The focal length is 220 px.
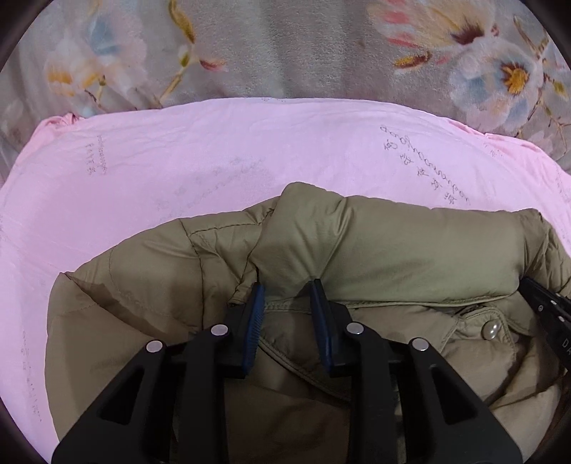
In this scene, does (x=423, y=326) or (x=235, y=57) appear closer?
(x=423, y=326)

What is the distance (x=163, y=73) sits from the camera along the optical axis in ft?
0.655

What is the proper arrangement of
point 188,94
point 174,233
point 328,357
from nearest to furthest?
point 328,357 → point 174,233 → point 188,94

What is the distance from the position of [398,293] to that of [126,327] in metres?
0.141

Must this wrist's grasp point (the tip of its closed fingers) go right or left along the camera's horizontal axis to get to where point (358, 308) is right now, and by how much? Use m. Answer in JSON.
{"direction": "right", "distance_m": 0.037}

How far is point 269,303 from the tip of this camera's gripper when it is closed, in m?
0.028

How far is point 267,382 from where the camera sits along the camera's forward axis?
81 mm

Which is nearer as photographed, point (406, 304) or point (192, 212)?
point (406, 304)

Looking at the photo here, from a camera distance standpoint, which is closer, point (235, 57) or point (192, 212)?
point (192, 212)

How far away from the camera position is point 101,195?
0.480 feet

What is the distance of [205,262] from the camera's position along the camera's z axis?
109mm

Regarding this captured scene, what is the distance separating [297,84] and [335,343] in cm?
27.4

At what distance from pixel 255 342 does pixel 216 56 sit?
0.285m

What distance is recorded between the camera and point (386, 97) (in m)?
0.229

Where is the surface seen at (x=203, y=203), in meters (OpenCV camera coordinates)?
(-0.060, -0.021, 0.153)

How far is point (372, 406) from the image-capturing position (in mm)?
40

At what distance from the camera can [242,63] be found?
201 mm

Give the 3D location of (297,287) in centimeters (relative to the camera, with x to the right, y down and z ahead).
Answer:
(0.6, 2.8, 10.5)

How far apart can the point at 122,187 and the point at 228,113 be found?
139 millimetres

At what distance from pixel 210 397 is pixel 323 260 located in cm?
8.1

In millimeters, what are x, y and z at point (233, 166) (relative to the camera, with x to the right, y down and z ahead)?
(-43, -53, 170)

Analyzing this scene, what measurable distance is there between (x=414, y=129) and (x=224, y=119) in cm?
20.3

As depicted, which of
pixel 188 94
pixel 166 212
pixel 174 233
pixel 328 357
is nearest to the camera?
pixel 328 357

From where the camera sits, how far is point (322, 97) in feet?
0.794

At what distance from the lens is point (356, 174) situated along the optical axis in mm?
154

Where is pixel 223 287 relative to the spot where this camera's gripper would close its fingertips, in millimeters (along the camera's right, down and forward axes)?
(-30, -7, -28)

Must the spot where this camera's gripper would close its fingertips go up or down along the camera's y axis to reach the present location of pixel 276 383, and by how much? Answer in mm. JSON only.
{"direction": "down", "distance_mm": 34}
